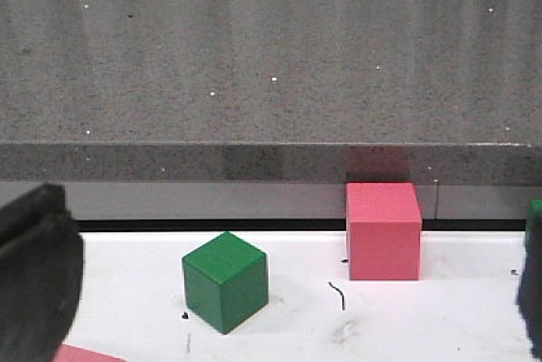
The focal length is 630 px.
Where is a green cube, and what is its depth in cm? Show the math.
Location: (224, 273)
Endpoints: (188, 307), (263, 252)
Apparent span = √((263 - 188)² + (307 - 252)²) = 93 px
Physical span ≈ 7.5 cm
Distance = focal length × physical span / apparent span = 630 × 7.5 / 93 = 50.8 cm
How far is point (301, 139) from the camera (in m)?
0.574
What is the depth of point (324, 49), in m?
0.791
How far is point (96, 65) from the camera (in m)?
0.741
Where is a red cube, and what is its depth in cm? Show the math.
Location: (383, 209)
Endpoints: (383, 183), (383, 279)
Apparent span = 279 - 183 = 96 px
Physical span ≈ 8.1 cm
Distance = focal length × physical span / apparent span = 630 × 8.1 / 96 = 53.2 cm
